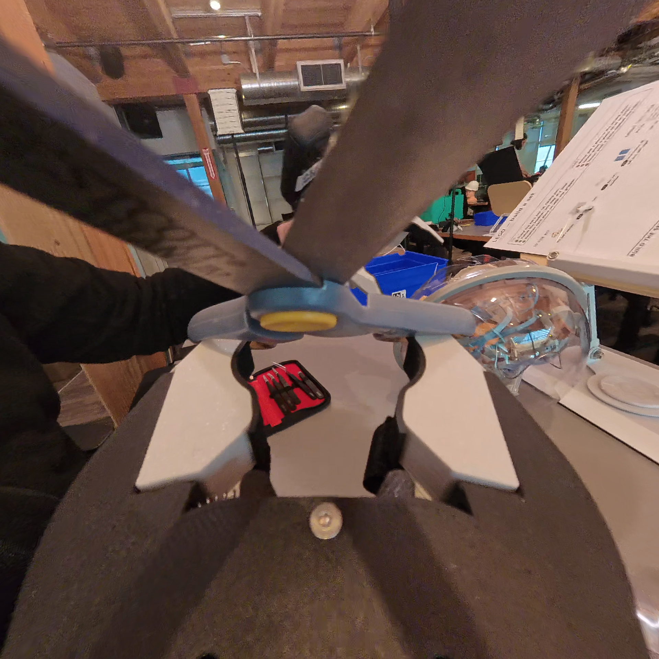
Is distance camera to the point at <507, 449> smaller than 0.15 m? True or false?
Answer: True
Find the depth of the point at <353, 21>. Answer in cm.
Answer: 383.7 cm
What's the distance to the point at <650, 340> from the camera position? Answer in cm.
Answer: 170.8 cm
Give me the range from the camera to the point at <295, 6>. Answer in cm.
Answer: 355.9 cm
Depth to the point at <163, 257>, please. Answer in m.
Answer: 0.067 m
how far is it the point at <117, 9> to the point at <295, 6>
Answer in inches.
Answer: 81.9 in
